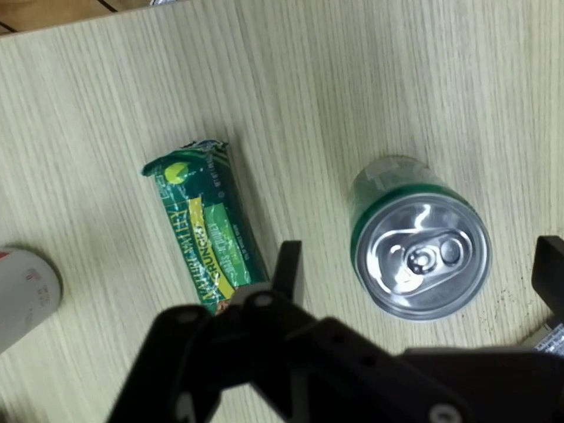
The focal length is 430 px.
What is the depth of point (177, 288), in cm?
28.9
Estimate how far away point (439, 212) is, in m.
0.161
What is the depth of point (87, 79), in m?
0.255
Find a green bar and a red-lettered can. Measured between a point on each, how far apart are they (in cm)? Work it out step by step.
Green bar: pixel (208, 229), depth ≈ 25.1 cm
Red-lettered can: pixel (4, 311), depth ≈ 24.0 cm
Gap across the image ≈ 11.9 cm
Depth gap = 25.1 - 24.0 = 1.1 cm
Distance = √(gap across the image² + depth gap²) = √(11.9² + 1.1²) = 12.0 cm
